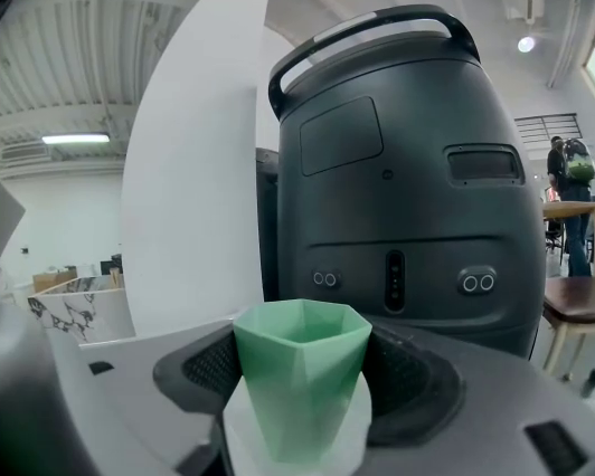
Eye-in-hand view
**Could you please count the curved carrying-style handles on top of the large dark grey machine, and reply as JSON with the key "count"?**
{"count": 1}

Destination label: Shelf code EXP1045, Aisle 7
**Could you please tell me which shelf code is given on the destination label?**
The shelf code on the label is EXP1045.

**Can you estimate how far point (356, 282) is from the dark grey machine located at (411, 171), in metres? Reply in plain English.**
The dark grey machine located at (411, 171) and point (356, 282) are 0.186 m apart.

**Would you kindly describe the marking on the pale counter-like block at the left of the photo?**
It has dark, irregular veins on a pale surface, much like marble.

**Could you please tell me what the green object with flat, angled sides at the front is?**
A faceted cup

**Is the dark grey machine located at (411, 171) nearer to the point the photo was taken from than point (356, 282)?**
yes

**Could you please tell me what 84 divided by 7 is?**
It is 12

